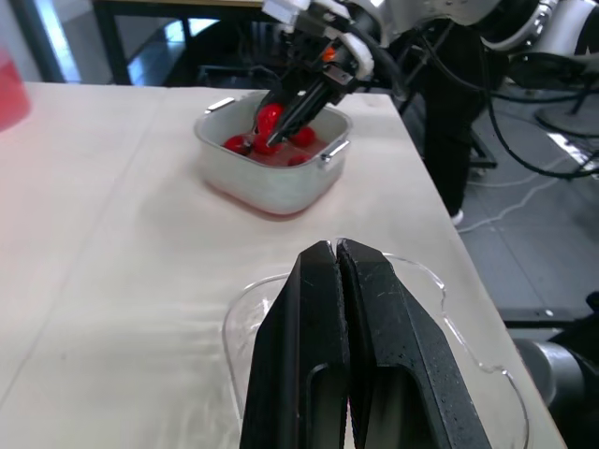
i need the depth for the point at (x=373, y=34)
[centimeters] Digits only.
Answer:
29.6
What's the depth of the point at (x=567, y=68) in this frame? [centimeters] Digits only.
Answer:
29.8
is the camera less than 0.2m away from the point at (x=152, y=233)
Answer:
no
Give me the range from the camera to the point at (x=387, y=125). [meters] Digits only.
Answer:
0.590
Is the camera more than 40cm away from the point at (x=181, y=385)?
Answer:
no
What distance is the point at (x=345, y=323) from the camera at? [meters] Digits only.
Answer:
0.064
